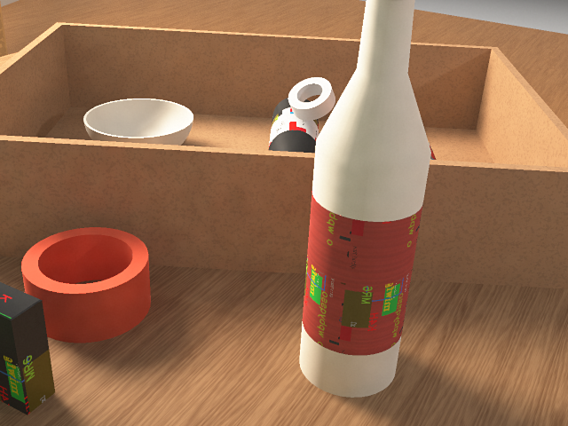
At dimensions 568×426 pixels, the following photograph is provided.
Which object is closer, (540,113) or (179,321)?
(179,321)

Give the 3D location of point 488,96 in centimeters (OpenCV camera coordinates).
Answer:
(27.6, -15.7, 94.6)

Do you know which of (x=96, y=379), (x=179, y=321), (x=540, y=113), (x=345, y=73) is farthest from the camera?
(x=345, y=73)

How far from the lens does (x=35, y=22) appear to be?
4.153m

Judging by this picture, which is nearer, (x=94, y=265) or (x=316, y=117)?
(x=94, y=265)

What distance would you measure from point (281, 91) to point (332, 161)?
1.832ft

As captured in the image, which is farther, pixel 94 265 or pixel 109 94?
pixel 109 94

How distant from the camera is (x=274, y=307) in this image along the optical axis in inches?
24.14

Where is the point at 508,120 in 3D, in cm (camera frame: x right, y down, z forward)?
(27.3, -11.3, 85.4)

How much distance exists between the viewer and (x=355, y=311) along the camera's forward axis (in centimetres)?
48.3

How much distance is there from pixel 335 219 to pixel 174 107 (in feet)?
1.644

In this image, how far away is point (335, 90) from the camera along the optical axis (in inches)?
38.56

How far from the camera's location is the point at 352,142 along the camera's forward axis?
433 millimetres

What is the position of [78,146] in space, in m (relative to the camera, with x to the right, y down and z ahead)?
(-0.177, -0.057, 0.605)

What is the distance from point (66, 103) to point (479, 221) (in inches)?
24.31

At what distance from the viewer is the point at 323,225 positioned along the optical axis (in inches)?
18.39

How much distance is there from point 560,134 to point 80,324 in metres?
0.480

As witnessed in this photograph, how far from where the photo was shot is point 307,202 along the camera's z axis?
2.050 ft

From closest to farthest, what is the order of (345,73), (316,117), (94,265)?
1. (94,265)
2. (316,117)
3. (345,73)

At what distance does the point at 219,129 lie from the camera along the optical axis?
957mm

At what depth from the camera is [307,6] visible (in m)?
4.873

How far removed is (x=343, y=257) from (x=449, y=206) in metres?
0.193

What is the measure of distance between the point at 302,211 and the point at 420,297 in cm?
13.3
